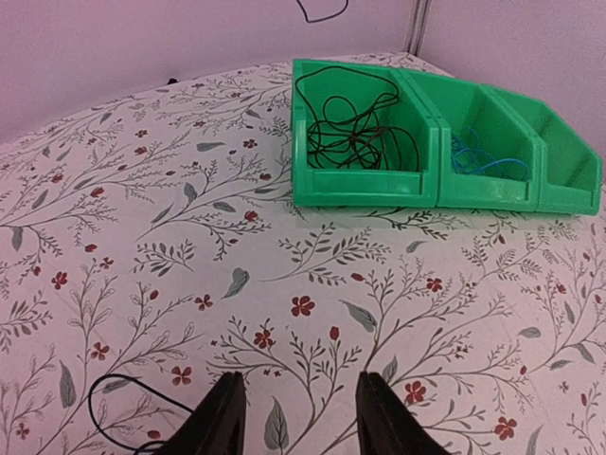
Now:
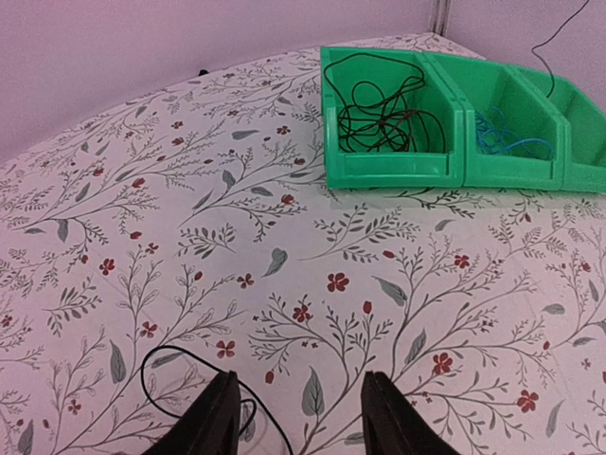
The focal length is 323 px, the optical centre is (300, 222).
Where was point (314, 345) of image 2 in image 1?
[277, 373]
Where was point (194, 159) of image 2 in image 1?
[156, 170]
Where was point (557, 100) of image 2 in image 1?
[532, 121]
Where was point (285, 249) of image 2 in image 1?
[247, 269]
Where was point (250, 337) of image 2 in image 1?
[208, 364]
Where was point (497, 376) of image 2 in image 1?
[473, 404]
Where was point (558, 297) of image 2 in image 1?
[533, 320]
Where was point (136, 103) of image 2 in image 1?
[102, 109]
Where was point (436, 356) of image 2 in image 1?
[408, 385]
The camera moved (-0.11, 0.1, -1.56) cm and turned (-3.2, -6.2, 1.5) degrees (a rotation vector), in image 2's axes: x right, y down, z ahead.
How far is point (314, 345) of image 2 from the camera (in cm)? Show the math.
Same point in image 1: (277, 373)
Lens distortion: too large to triangulate
Depth: about 20.4 cm
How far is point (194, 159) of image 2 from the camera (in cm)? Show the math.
Same point in image 1: (156, 170)
Lens distortion: too large to triangulate
Depth: about 33.4 cm
